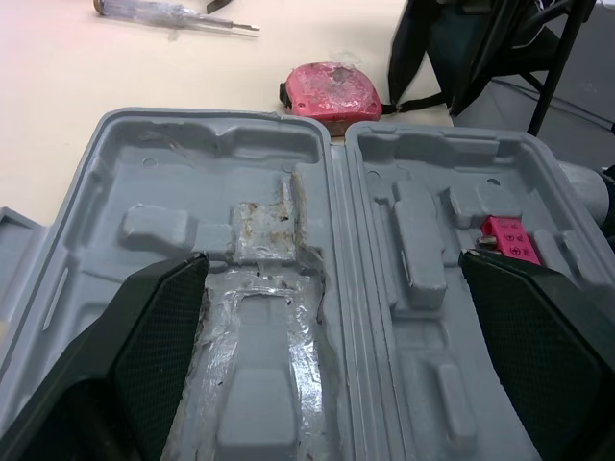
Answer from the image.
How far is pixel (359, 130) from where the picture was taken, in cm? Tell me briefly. 20.3 cm, roughly.
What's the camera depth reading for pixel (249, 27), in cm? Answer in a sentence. Its depth is about 31.3 cm.
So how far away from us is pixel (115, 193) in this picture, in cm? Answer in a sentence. It's 18.9 cm away.
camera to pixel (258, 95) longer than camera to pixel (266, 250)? Yes.
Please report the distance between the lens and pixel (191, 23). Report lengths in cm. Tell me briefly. Looks like 31.2 cm.
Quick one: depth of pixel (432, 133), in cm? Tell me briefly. Roughly 20.2 cm from the viewpoint.
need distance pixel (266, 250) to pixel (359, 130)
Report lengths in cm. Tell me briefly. Roughly 8.5 cm in a straight line.
